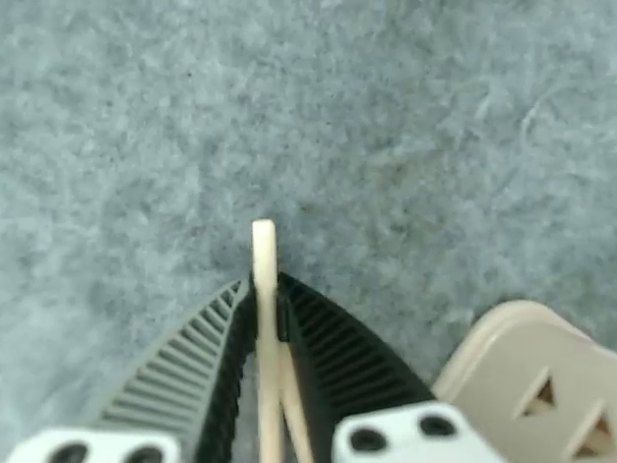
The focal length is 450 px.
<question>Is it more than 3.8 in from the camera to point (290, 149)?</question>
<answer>Yes</answer>
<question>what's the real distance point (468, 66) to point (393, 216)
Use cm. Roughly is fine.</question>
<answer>My estimate is 5 cm.</answer>
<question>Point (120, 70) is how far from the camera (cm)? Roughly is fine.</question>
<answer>I'd say 12 cm.</answer>
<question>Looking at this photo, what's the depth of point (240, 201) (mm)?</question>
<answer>131 mm or so.</answer>
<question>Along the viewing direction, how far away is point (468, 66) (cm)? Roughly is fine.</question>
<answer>Maybe 13 cm.</answer>
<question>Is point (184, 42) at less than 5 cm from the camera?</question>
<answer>No</answer>
